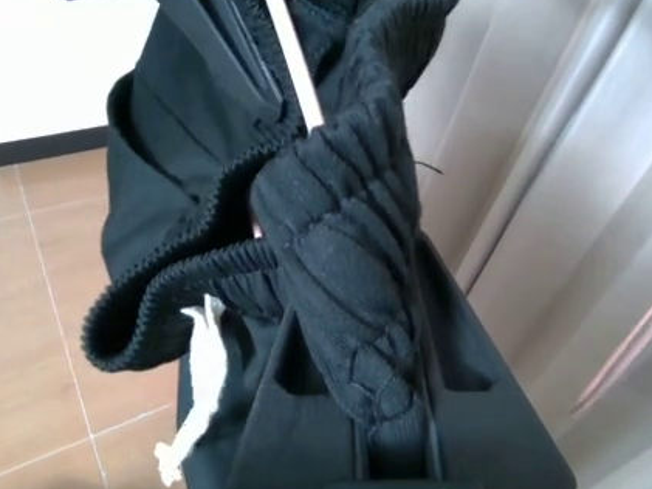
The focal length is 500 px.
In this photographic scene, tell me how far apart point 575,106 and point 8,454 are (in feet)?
4.47

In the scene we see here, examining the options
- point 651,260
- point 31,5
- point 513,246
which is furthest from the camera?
point 31,5

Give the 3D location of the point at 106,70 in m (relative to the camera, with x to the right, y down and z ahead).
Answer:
(-0.773, -0.613, 1.771)

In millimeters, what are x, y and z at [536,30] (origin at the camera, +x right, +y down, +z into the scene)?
(329, -335, 781)

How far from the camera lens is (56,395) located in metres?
1.27

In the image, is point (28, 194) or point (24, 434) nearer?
point (24, 434)

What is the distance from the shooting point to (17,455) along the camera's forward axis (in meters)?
1.13

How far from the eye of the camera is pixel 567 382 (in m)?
0.94

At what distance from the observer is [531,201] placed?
87.1cm

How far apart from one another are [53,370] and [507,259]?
1154 mm

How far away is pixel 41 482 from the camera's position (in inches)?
44.33

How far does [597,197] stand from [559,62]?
22.1 centimetres

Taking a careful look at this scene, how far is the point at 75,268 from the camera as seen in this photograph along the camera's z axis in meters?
1.51

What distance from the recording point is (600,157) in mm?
765

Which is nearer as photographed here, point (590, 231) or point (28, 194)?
point (590, 231)

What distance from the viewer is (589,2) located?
0.70 m

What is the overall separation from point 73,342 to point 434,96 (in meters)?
1.11

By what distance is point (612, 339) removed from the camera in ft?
2.73

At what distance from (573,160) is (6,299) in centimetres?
143.1

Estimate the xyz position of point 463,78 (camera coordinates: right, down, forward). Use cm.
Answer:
(25.5, -30.7, 92.9)

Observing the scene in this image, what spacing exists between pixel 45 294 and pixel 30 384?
0.905 feet

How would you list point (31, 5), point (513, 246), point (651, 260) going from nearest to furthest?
point (651, 260)
point (513, 246)
point (31, 5)

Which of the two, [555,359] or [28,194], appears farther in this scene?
[28,194]
